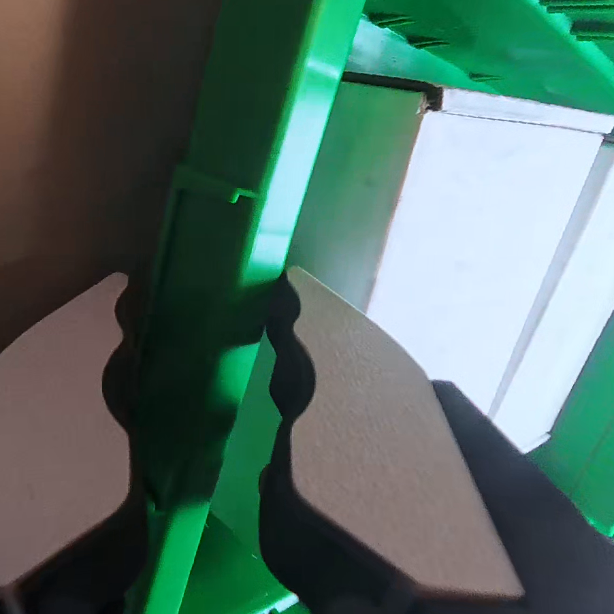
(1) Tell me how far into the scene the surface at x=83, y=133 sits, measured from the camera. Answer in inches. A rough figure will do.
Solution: 5
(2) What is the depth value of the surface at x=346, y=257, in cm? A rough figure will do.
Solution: 15
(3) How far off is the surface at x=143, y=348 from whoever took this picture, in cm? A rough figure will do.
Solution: 13
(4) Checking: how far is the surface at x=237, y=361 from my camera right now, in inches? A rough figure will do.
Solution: 5
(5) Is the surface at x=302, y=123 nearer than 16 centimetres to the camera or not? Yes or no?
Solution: Yes
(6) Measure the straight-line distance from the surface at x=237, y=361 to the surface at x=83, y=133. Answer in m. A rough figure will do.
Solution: 0.07
